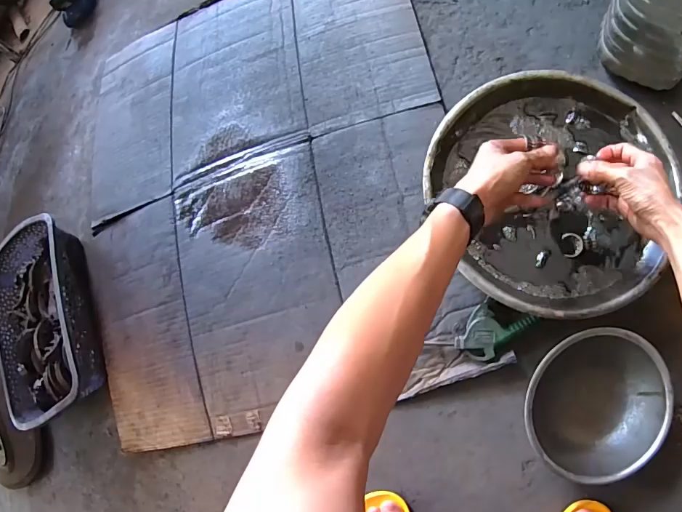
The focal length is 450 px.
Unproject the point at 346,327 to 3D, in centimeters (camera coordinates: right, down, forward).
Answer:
(0.3, 4.4, 27.6)

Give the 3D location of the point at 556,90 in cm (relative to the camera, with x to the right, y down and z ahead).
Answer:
(27.2, -22.6, 51.5)

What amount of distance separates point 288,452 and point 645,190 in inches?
14.68

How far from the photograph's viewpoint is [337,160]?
2.068 feet

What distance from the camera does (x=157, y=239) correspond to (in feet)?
2.286

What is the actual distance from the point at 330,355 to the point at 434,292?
108mm

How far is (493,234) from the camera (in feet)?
1.692

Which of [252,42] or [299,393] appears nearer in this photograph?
[299,393]

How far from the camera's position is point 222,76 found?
716mm

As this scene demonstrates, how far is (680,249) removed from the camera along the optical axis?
305 mm

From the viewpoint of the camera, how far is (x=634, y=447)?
1.405 ft

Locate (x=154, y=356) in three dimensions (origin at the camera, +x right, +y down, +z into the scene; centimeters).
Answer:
(-30.6, 14.9, 65.8)

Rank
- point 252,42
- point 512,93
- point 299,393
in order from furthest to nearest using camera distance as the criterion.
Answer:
point 252,42 > point 512,93 > point 299,393

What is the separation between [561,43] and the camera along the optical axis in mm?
586

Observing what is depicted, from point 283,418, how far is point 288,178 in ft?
1.490

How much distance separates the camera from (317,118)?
2.145ft

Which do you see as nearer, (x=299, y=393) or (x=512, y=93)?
(x=299, y=393)

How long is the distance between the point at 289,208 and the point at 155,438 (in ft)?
1.367

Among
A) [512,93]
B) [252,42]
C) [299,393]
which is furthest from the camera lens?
[252,42]

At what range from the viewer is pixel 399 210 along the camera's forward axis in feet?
1.951

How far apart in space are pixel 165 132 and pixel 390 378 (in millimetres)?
651

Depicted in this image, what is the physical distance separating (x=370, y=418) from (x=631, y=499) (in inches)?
18.39
